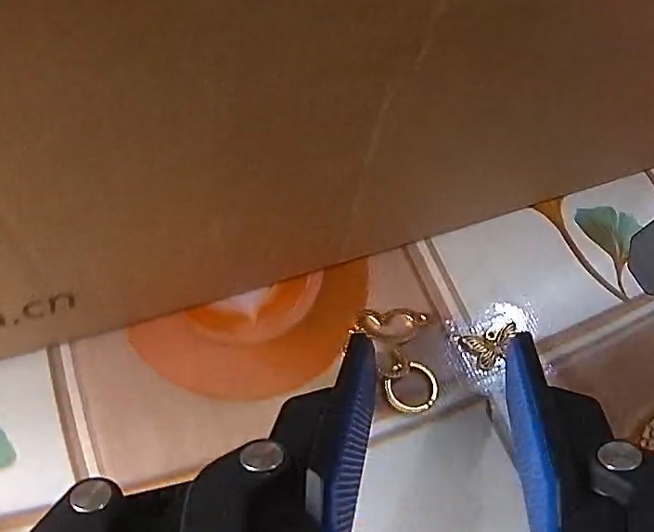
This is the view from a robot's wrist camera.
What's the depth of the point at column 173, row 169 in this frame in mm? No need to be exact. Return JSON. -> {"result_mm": 87}
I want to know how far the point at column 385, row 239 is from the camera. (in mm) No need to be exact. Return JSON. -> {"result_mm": 140}
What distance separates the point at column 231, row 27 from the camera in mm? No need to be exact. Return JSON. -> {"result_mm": 66}
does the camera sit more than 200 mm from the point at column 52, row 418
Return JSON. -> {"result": false}
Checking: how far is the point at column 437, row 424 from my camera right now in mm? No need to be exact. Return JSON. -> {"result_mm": 128}
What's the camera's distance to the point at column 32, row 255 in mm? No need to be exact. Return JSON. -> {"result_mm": 92}
